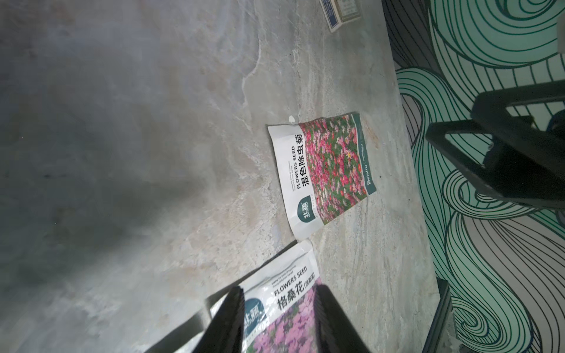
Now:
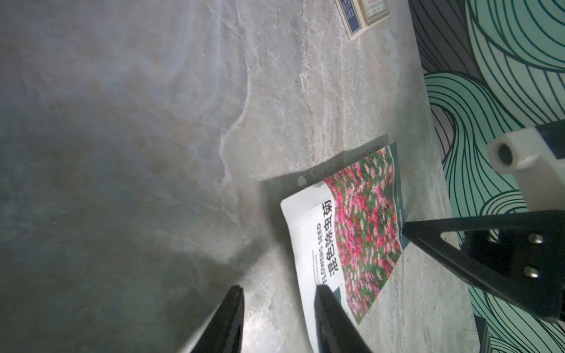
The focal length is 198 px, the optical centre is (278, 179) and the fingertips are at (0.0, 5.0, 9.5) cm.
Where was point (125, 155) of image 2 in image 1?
[195, 76]
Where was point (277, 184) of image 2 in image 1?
[275, 116]
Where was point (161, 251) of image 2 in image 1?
[210, 131]
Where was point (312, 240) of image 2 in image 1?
[289, 155]
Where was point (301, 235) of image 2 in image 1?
[280, 149]
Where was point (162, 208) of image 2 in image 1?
[211, 109]
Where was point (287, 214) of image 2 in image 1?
[271, 134]
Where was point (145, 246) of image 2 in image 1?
[203, 126]
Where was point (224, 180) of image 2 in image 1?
[244, 104]
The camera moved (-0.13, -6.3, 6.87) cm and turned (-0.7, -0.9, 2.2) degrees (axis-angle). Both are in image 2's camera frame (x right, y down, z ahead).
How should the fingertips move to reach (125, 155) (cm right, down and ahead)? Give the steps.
Same point in image 1: (195, 76)
Lens distortion: small, but non-square pixels can throw off triangulation
Depth by eye: about 8.0 cm
Right of the camera = (x - centre x) * depth / focal length = (125 - 278) * 8.0 / 198 = -6.2 cm
Down from the camera = (y - centre y) * depth / focal length = (155 - 179) * 8.0 / 198 = -1.0 cm
Offset = (right, down, depth) - fingertips = (-6.2, -1.0, 8.0) - (0.0, 5.0, 9.5) = (-6.2, -6.0, -1.5) cm
Between the fingers? no
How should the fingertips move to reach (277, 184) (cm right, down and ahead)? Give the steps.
Same point in image 1: (275, 116)
Lens distortion: small, but non-square pixels can throw off triangulation
Depth by eye: about 12.2 cm
Right of the camera = (x - centre x) * depth / focal length = (277 - 278) * 12.2 / 198 = -0.1 cm
Down from the camera = (y - centre y) * depth / focal length = (184 - 179) * 12.2 / 198 = 0.3 cm
Offset = (right, down, depth) - fingertips = (-0.1, 0.3, 12.2) - (0.0, 5.0, 9.5) = (-0.1, -4.7, 2.7) cm
Between the fingers? no
